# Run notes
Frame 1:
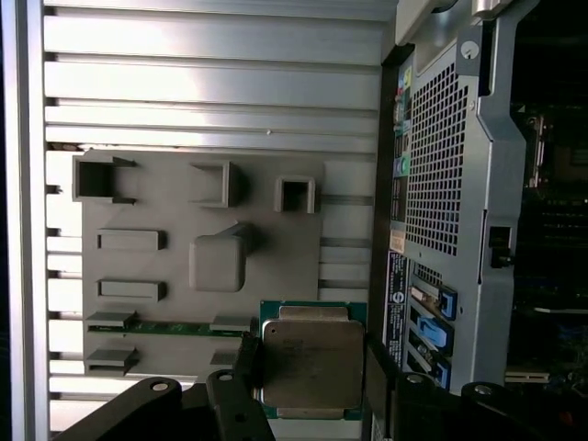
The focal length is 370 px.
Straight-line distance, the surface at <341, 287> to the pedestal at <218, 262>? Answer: about 17.8 centimetres
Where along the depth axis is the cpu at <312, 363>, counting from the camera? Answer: about 15.1 centimetres
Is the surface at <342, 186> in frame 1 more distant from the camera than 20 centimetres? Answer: yes
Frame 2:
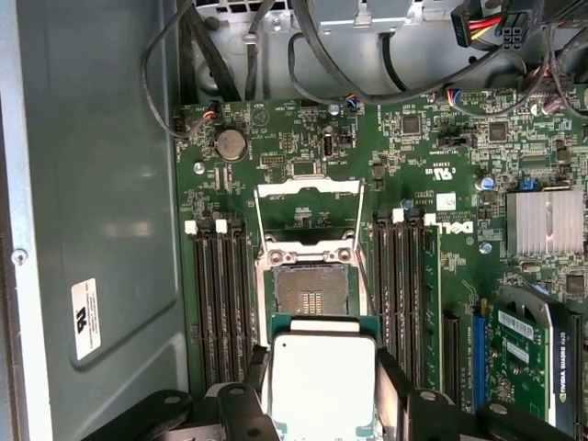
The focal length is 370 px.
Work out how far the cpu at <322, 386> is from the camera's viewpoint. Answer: about 14.7 centimetres
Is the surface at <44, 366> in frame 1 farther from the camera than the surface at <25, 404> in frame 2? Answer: yes
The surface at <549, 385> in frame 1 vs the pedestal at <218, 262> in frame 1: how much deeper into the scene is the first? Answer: about 13.2 centimetres
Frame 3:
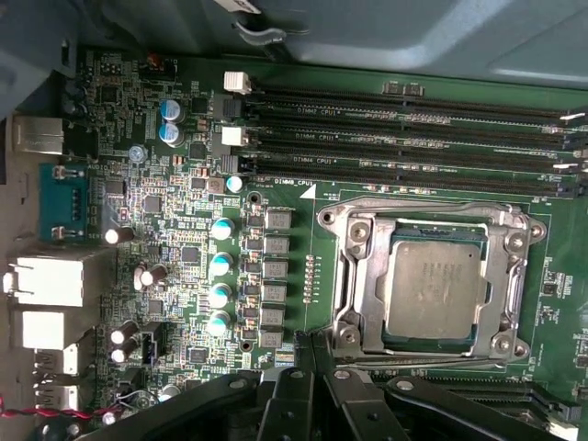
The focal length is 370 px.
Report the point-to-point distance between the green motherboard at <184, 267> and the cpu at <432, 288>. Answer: about 11.0 centimetres
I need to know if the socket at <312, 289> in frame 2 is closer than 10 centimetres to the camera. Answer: no
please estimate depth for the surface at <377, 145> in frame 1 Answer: about 33.4 centimetres
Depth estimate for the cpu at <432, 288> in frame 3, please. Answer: about 15.9 centimetres
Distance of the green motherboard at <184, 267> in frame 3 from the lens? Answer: about 16.3 centimetres
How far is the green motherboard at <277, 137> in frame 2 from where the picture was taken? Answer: about 25.1 centimetres
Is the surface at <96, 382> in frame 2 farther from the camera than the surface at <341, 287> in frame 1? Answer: no
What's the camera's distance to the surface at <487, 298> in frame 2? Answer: about 25.3 centimetres
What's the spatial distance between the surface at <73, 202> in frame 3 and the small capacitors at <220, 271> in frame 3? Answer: about 6.8 centimetres
